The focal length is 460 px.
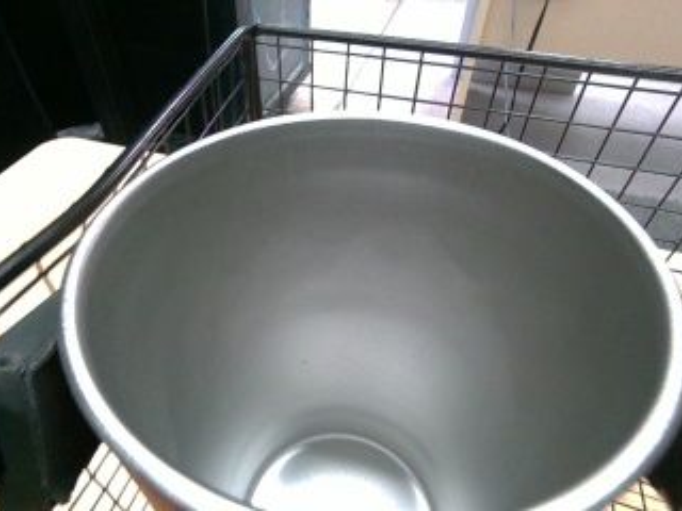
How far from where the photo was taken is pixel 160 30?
3.615 feet

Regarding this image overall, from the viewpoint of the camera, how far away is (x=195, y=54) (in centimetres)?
112.9

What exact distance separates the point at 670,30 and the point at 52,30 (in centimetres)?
149.4

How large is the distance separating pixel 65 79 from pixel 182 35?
0.34 metres

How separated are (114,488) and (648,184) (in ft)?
6.00

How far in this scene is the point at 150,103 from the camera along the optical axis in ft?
4.12

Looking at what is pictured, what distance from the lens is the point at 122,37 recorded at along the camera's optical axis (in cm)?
113.1

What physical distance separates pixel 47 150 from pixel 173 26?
2.803 ft

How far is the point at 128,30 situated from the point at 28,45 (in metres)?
0.23

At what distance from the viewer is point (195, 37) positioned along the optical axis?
1098 mm

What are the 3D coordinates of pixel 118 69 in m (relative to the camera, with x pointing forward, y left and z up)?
(1.196, 0.600, 0.502)

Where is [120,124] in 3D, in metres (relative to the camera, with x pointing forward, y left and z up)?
(1.266, 0.628, 0.373)

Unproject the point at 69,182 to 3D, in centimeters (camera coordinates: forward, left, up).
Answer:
(35.7, 22.0, 6.0)

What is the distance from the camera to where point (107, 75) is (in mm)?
1170

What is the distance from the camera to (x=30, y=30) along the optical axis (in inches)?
40.01

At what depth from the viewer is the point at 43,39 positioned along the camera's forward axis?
3.457 feet

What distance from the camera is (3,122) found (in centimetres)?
99.5
